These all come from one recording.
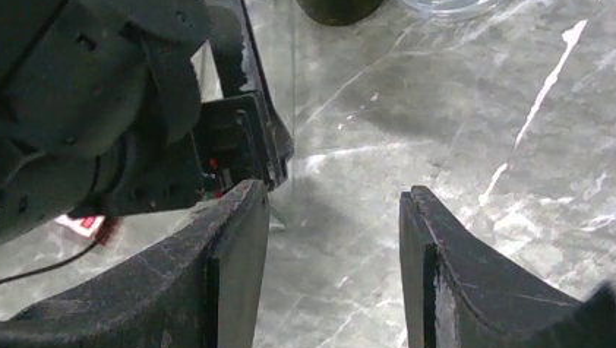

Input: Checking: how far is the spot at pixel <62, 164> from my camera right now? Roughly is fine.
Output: 233 mm.
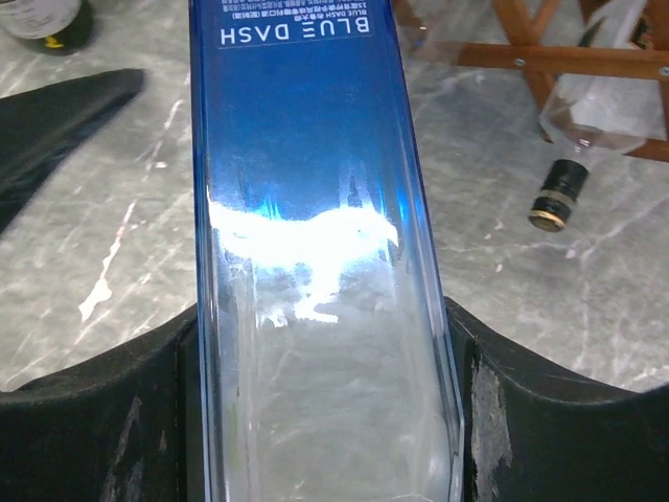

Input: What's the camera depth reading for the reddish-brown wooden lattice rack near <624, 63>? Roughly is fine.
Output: 305 mm.
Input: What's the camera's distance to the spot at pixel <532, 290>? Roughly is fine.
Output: 429 mm.
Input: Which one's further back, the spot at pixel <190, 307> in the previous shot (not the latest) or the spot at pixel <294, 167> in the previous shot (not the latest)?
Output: The spot at pixel <294, 167> in the previous shot (not the latest).
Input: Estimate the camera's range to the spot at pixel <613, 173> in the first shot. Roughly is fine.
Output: 350 mm.
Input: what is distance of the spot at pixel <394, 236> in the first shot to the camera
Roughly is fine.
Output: 385 mm.
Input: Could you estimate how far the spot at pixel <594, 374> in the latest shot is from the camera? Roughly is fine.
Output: 426 mm.
